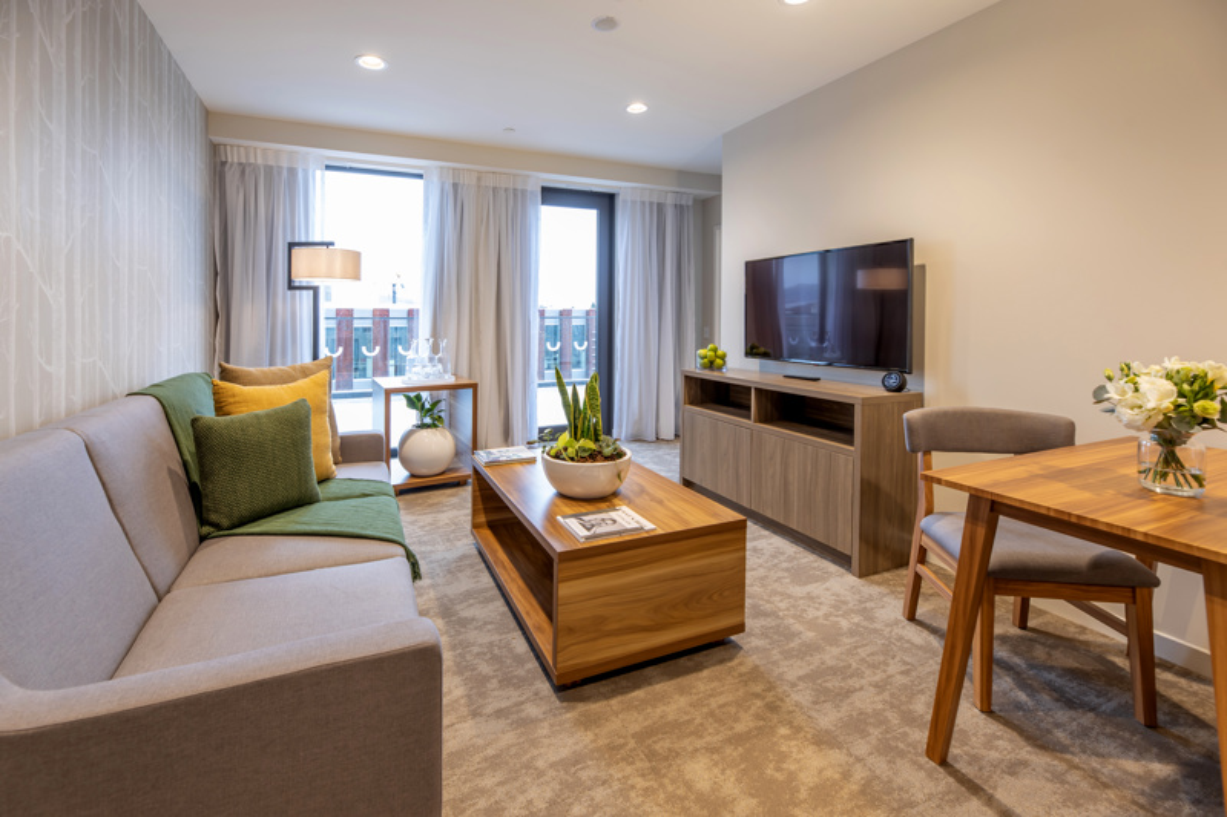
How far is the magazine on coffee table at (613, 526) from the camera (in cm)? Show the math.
Opposite edges: (558, 517), (655, 528)
True size ≈ 31.1 cm
Size in the image = √((655 − 558)² + (528 − 517)²) = 98 px
Focal length ≈ 610 px
Distance = focal length × true size / size in the image = 610 × 31.1 / 98 = 193.6 cm
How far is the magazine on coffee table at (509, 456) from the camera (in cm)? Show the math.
Opposite edges: (474, 457), (537, 452)
True size ≈ 29.7 cm
Size in the image = √((537 − 474)² + (457 − 452)²) = 63 px
Distance = focal length × true size / size in the image = 610 × 29.7 / 63 = 287.6 cm
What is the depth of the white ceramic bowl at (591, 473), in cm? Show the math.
Opposite edges: (543, 471), (630, 468)
True size ≈ 30.9 cm
Size in the image = √((630 − 543)² + (471 − 468)²) = 87 px
Distance = focal length × true size / size in the image = 610 × 30.9 / 87 = 216.7 cm
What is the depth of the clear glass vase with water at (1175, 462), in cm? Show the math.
Opposite edges: (1137, 467), (1204, 467)
True size ≈ 15.0 cm
Size in the image = 1204 − 1137 = 67 px
Distance = focal length × true size / size in the image = 610 × 15.0 / 67 = 136.6 cm
